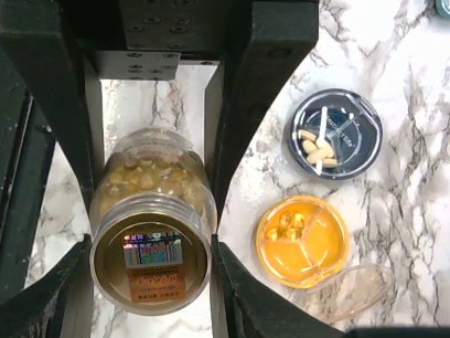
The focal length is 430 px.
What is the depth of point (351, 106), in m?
0.352
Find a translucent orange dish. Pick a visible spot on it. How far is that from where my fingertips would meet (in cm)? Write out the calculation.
Where the fingertips would meet: pixel (153, 253), depth ≈ 14.9 cm
Translucent orange dish: pixel (302, 238), depth ≈ 35.8 cm
Ahead = object depth - fingertip depth = 35.8 - 14.9 = 20.9 cm
Right of the fingertips ≈ 11.4 cm
Down from the fingertips ≈ 1.5 cm
Straight-line distance = √(ahead² + right² + down²) = √(20.9² + 11.4² + 1.5²) = 23.9 cm
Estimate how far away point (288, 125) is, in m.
0.371
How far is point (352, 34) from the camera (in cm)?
37.3
